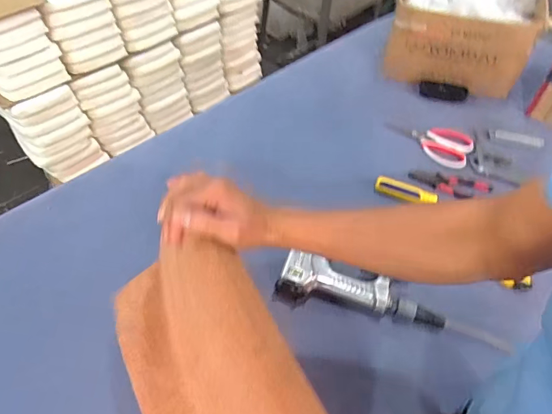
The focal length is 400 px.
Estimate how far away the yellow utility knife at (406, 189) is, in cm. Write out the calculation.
Edge pixels: (375, 181), (437, 202)
Real size parallel to the image plane: about 12.5 cm
Size in the image = sqrt((437 - 375)^2 + (202 - 181)^2) = 65 px
Distance from the camera = focal length * real size / size in the image = 400 * 12.5 / 65 = 76.9 cm
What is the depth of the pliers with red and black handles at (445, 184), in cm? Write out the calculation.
Edge pixels: (408, 175), (491, 192)
Real size parallel to the image plane: about 16.9 cm
Size in the image = sqrt((491 - 408)^2 + (192 - 175)^2) = 85 px
Distance from the camera = focal length * real size / size in the image = 400 * 16.9 / 85 = 79.5 cm
